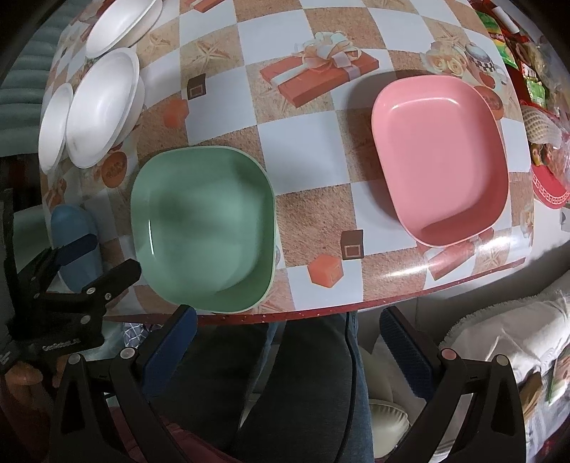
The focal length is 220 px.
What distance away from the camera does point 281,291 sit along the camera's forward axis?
0.186 metres

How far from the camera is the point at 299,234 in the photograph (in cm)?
16.9

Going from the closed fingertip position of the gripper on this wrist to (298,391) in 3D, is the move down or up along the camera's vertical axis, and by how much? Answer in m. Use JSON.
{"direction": "down", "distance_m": 0.165}

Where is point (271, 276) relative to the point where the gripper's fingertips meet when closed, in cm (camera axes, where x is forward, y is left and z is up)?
(3.0, 1.2, 0.9)

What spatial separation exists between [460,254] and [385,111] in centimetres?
14.3

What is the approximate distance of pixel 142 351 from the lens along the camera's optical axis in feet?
0.206

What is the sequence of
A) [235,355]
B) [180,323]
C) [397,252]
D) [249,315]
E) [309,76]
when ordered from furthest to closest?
[235,355] > [249,315] > [397,252] > [309,76] > [180,323]

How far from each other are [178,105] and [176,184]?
0.229 feet

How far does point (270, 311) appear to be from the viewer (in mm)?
195

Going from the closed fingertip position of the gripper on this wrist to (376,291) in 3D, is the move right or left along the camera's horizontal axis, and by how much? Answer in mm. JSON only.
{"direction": "right", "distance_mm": 78}

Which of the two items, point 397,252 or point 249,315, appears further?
point 249,315

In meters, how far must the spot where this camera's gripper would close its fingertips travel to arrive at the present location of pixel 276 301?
0.065

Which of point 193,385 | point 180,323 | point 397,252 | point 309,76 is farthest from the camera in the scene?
point 193,385

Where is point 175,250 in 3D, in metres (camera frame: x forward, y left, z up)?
(0.181, 0.101, -0.010)

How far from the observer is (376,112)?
0.396 ft

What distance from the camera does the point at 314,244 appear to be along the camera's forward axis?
0.559ft

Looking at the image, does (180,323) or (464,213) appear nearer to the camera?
(180,323)

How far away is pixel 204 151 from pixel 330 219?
4.29 inches

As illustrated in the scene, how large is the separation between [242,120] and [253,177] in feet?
0.150

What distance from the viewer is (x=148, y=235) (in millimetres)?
178

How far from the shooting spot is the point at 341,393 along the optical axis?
0.231m

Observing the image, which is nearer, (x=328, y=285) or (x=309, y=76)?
(x=309, y=76)

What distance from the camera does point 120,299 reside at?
216mm

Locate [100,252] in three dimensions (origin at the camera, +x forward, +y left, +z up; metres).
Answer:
(0.199, 0.231, -0.016)

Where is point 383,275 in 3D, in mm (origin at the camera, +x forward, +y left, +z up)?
(171, -83, -31)

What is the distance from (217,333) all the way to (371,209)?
34.2 cm
